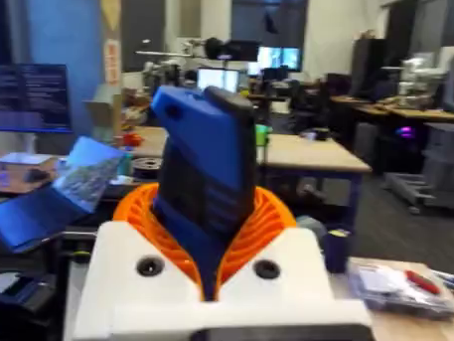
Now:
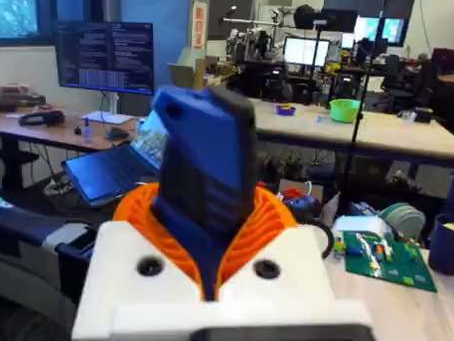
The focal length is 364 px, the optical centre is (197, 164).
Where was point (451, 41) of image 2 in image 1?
[339, 66]
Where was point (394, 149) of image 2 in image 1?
[299, 166]
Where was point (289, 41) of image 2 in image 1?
[201, 71]
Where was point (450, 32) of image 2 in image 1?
[337, 59]
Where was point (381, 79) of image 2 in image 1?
[285, 102]
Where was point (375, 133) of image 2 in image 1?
[281, 154]
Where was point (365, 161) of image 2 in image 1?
[277, 179]
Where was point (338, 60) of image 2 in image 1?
[247, 87]
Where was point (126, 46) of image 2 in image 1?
[39, 87]
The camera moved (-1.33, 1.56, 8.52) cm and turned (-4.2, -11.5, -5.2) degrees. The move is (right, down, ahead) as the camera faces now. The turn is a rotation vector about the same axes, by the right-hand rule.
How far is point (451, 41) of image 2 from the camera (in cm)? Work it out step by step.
Same point in image 1: (339, 66)
Lens distortion: small
Without the rotation = (339, 66) rotated by (4.2, 11.5, 5.2) degrees = (448, 43)
Parallax in x = 448 - 451 = -3 px, too small to triangulate
Estimated depth ~ 592.9 cm
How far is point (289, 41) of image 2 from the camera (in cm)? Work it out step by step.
Same point in image 1: (201, 71)
Lens distortion: small
Without the rotation = (201, 71) rotated by (4.2, 11.5, 5.2) degrees = (286, 43)
Parallax in x = 286 - 289 = -3 px, too small to triangulate
Estimated depth ~ 469.1 cm
